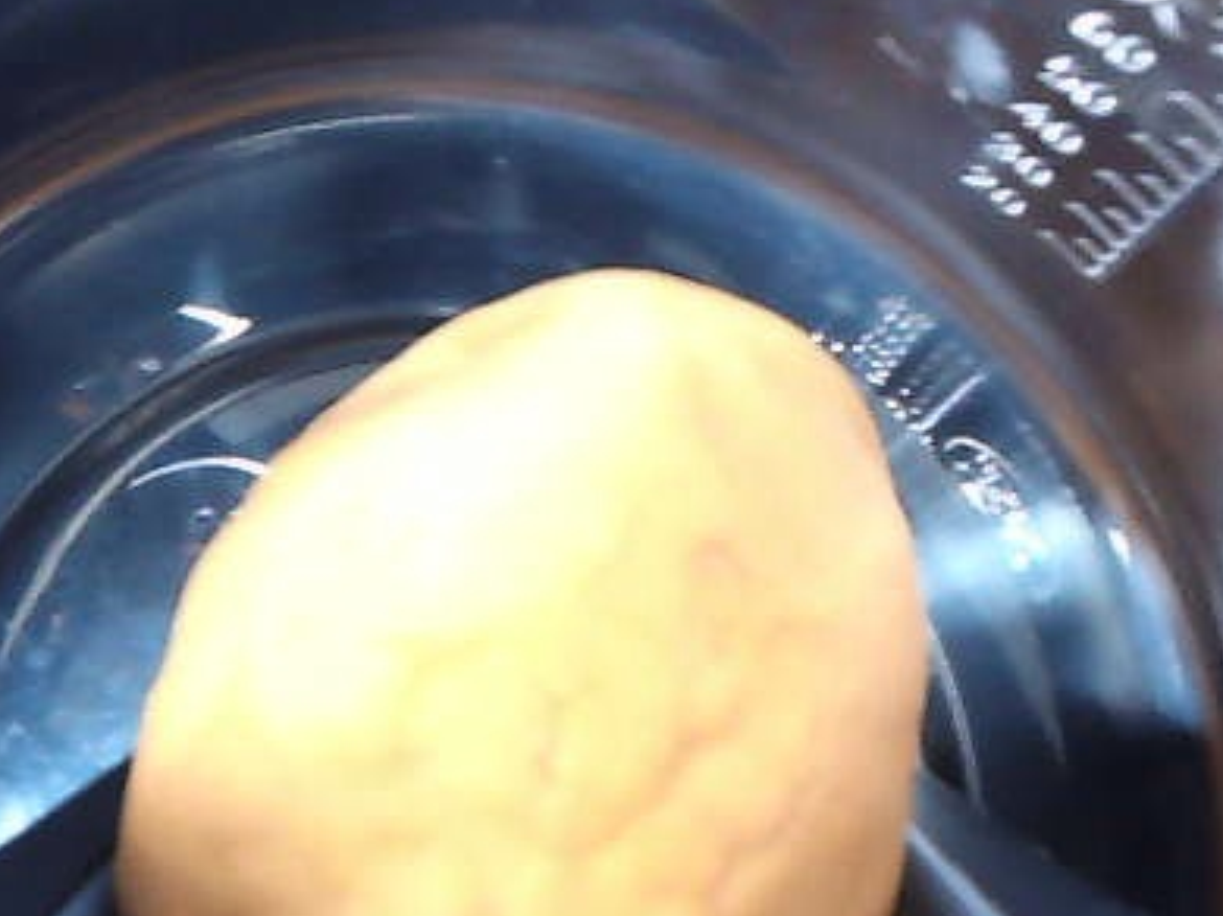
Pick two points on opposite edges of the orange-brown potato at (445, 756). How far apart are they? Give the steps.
Physical span ≈ 6.7 cm
Opposite edges: (136, 756), (917, 756)
Span in pixels = 917 - 136 = 781 px
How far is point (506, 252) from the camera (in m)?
0.17
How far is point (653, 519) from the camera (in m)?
0.11
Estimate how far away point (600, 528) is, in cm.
10.8
